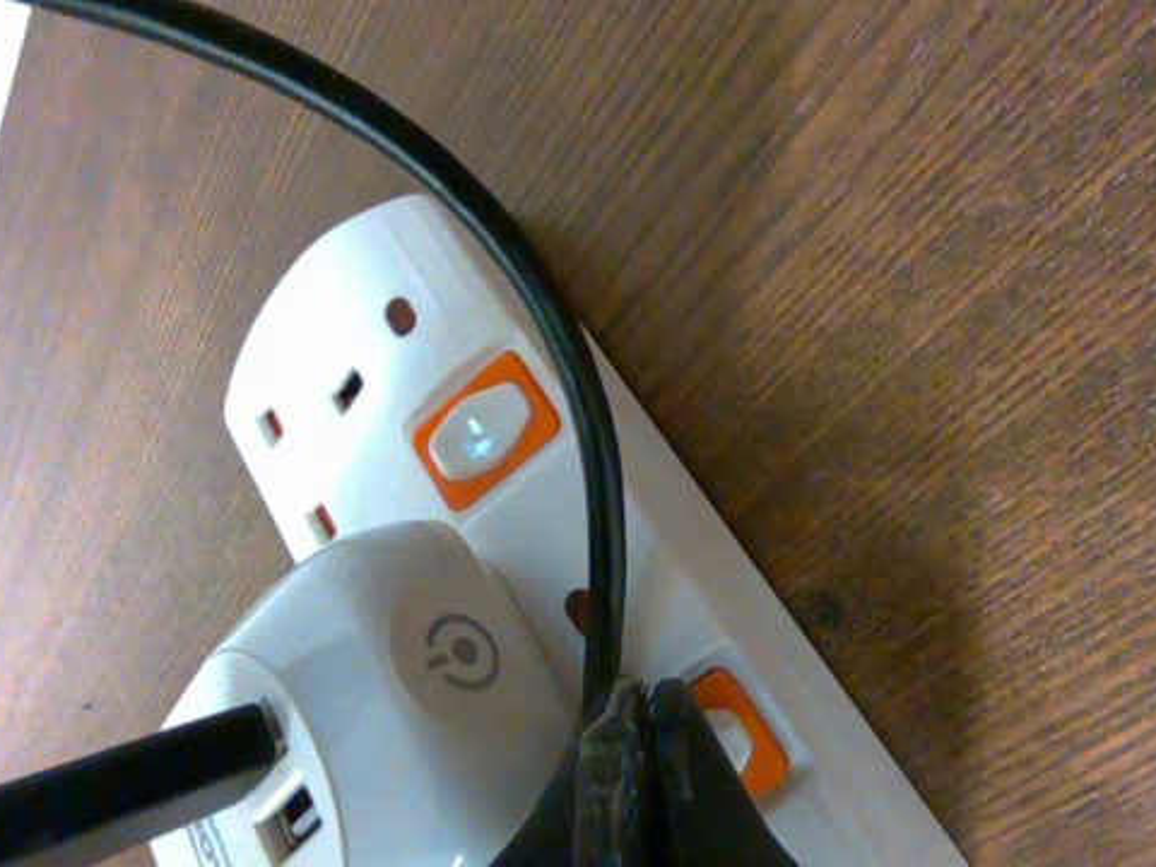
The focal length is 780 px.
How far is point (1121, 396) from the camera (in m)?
0.092
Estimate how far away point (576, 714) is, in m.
0.097
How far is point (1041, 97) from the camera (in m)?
0.094
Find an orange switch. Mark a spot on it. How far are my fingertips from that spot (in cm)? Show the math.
Where the fingertips would meet: pixel (651, 718), depth ≈ 9.5 cm
Orange switch: pixel (764, 774), depth ≈ 9.7 cm
Ahead = object depth − fingertip depth = 9.7 − 9.5 = 0.2 cm
Right of the fingertips ≈ 1.4 cm
Down from the fingertips ≈ 0.8 cm
Total distance = √(ahead² + right² + down²) = √(0.2² + 1.4² + 0.8²) = 1.6 cm
